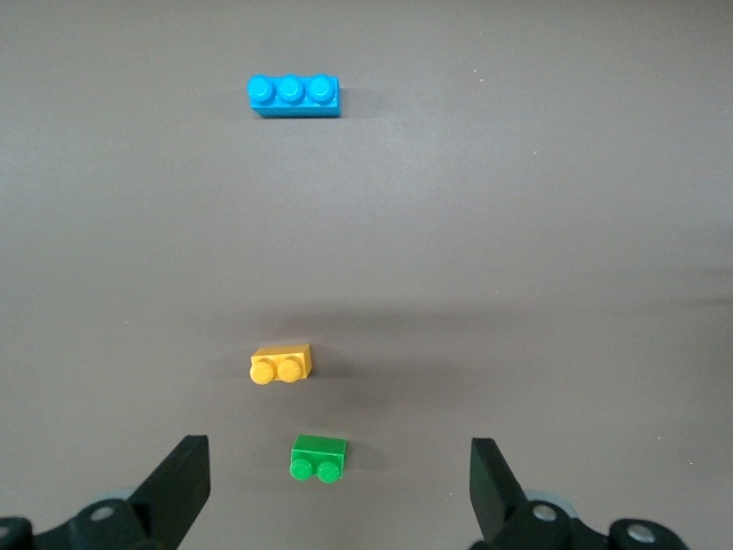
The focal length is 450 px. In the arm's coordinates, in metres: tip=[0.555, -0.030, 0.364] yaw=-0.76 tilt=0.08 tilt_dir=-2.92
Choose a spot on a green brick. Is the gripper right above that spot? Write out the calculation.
Green brick: pixel (316, 455)
Going straight down, the gripper lands at: (375, 283)
Offset right in the image ~ -0.072 m
Offset up in the image ~ -0.199 m
Image right, in the arm's axes = (cos(yaw), sin(yaw)) = (cos(-0.76), sin(-0.76)) = (0.725, -0.689)
Image up, in the arm's axes = (-sin(yaw), cos(yaw)) = (0.689, 0.725)
Move = offset right * image right + offset up * image up = -0.072 * (0.725, -0.689) + (-0.199) * (0.689, 0.725) = (-0.189, -0.095) m
New position = tip + move = (0.555, -0.030) + (-0.189, -0.095) = (0.366, -0.125) m
Length of the move = sqrt((-0.189)**2 + (-0.095)**2) = 0.212 m
Lined up (within 0.02 m)? 0.212 >= 0.02, so no
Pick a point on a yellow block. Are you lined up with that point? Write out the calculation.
Yellow block: pixel (286, 363)
Going straight down, the gripper lands at: (375, 283)
Offset right in the image ~ -0.099 m
Offset up in the image ~ -0.082 m
Image right, in the arm's axes = (cos(yaw), sin(yaw)) = (cos(-0.76), sin(-0.76)) = (0.725, -0.689)
Image up, in the arm's axes = (-sin(yaw), cos(yaw)) = (0.689, 0.725)
Move = offset right * image right + offset up * image up = -0.099 * (0.725, -0.689) + (-0.082) * (0.689, 0.725) = (-0.128, 0.009) m
New position = tip + move = (0.555, -0.030) + (-0.128, 0.009) = (0.427, -0.021) m
Length of the move = sqrt((-0.128)**2 + 0.009**2) = 0.128 m
Lined up (within 0.02 m)? 0.128 >= 0.02, so no
